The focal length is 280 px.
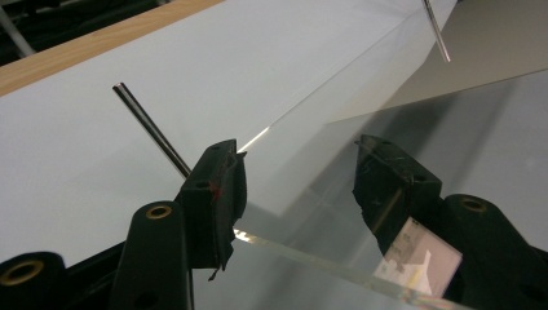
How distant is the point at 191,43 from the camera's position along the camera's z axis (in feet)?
0.867

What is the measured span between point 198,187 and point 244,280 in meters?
0.079

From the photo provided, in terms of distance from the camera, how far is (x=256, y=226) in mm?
146

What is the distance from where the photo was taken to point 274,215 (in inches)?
6.02

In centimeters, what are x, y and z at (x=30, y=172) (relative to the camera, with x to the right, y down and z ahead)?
(-14.8, 1.0, 16.9)

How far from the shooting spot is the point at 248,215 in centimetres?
15.3

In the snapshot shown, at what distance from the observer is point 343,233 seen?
0.144 metres

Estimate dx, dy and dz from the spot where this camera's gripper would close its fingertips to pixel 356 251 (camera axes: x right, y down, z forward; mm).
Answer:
(30, 45, 24)

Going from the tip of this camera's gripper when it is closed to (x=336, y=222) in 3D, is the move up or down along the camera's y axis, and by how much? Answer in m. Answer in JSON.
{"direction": "down", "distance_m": 0.034}

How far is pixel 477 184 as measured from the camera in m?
0.170

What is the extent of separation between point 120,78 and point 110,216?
129 mm

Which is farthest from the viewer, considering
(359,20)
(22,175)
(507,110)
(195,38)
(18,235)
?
(359,20)

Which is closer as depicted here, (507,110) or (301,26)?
(507,110)

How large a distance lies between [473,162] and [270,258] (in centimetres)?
14.5

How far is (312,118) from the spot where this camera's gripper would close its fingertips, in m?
0.098

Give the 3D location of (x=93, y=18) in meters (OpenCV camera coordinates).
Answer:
(-1.018, -0.772, 1.570)

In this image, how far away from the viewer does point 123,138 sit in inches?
7.38

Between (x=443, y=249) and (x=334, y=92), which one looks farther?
(x=334, y=92)

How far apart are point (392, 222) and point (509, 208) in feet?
0.424

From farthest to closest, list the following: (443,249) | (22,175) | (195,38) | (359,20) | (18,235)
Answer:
(359,20) > (195,38) > (22,175) > (18,235) > (443,249)

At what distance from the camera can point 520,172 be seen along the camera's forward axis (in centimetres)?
17.6

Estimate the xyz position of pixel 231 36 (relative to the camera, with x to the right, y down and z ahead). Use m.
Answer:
(-0.041, -0.115, 0.272)

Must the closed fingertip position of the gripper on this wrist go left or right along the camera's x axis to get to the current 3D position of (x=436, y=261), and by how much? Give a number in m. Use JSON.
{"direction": "right", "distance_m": 0.027}

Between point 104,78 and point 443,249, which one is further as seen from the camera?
point 104,78

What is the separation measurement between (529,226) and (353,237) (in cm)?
10.0

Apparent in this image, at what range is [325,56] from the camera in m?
0.255

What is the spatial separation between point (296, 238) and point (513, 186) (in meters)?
0.139
